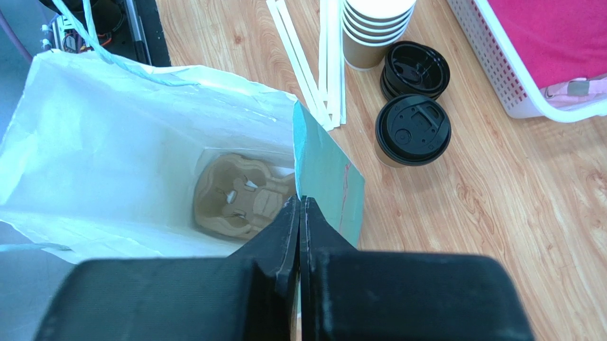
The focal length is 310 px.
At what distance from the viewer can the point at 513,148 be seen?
45.1cm

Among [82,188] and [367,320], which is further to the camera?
[82,188]

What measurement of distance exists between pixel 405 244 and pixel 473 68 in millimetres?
296

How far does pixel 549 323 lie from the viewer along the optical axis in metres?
0.40

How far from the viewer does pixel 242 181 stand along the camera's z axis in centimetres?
41.4

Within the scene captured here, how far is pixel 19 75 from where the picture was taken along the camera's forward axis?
502 millimetres

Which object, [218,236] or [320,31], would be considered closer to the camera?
[218,236]

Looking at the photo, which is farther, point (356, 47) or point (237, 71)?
point (237, 71)

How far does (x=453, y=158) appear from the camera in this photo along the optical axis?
1.479 ft

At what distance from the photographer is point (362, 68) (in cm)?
47.4

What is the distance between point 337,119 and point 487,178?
0.771 ft

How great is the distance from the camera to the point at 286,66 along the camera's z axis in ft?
1.60

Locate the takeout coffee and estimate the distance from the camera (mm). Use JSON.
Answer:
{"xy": [413, 130], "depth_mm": 355}

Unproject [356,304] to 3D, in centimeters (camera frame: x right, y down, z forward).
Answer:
(0.6, 1.4, 3.1)

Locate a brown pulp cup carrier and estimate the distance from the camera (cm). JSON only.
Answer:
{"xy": [239, 195], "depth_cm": 41.6}

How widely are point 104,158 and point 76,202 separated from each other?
0.04 meters

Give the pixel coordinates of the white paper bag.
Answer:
(107, 128)

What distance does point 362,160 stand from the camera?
0.46 meters

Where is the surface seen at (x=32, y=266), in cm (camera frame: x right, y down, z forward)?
(-38.4, 14.1, 43.7)

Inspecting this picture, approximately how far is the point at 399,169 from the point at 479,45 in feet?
0.71
